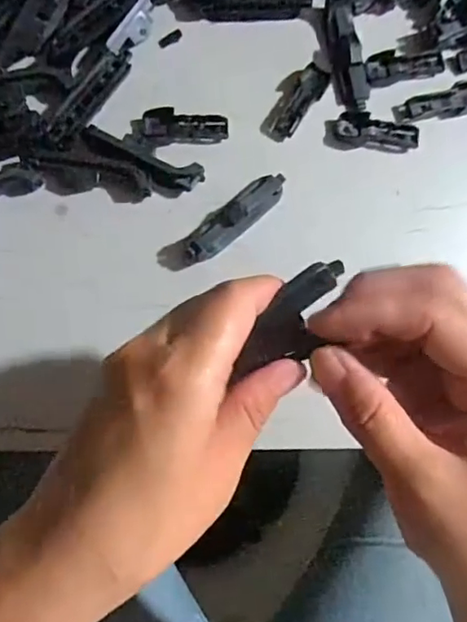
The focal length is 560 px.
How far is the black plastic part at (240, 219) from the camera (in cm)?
32.1
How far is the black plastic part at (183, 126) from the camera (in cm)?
33.1
